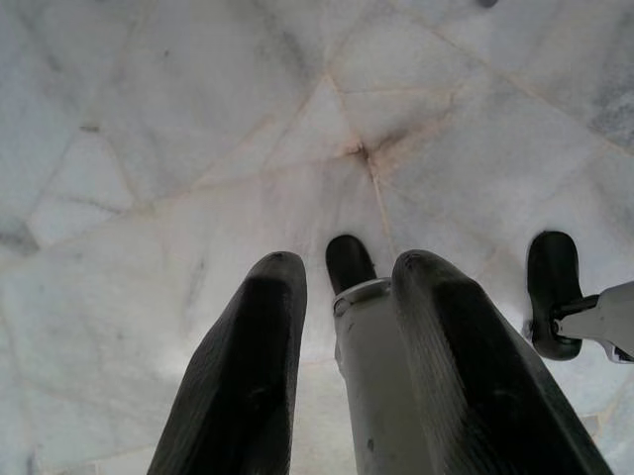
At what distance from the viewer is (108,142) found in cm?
69.3

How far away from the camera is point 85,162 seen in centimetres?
69.8

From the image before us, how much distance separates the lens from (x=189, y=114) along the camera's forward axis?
2.224 ft

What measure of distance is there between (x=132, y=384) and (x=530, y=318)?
0.692 metres

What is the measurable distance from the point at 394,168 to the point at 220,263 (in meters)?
0.333

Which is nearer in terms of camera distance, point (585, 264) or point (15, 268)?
point (585, 264)

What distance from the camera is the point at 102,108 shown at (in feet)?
2.268

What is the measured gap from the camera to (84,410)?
722mm

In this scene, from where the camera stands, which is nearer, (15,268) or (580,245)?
(580,245)

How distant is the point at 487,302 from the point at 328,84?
628 mm

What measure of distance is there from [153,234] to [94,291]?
0.496 feet

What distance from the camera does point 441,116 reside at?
64.7 cm

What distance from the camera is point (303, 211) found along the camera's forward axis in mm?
671

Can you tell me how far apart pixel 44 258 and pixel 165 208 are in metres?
0.247

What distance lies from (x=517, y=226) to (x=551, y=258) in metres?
0.071

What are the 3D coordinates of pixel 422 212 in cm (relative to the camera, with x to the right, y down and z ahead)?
(16.8, -4.1, 65.5)

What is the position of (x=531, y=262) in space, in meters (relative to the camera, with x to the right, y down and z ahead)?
(0.341, 0.041, 0.643)

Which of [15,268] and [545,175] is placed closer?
[545,175]

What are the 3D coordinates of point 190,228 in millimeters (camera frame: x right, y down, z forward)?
(-221, -16, 687)

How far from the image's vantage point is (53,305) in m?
0.718

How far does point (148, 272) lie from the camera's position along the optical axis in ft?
2.290
